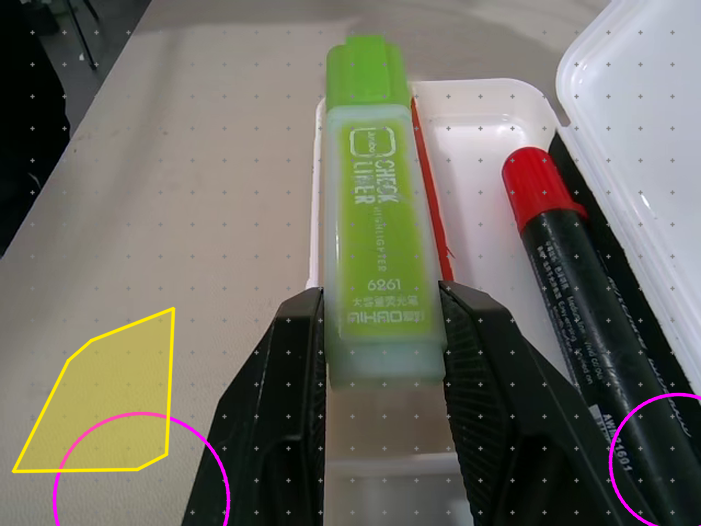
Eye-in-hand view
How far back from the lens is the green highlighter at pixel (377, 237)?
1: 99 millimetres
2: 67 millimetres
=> 1
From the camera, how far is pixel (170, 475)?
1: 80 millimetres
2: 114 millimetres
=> 2
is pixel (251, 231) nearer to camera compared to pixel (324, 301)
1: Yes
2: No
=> 2
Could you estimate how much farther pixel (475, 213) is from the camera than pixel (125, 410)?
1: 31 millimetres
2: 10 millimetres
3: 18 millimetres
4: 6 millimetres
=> 1
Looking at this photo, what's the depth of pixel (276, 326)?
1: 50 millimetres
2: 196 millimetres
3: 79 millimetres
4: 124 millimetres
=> 3
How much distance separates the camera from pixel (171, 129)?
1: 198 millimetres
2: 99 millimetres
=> 1
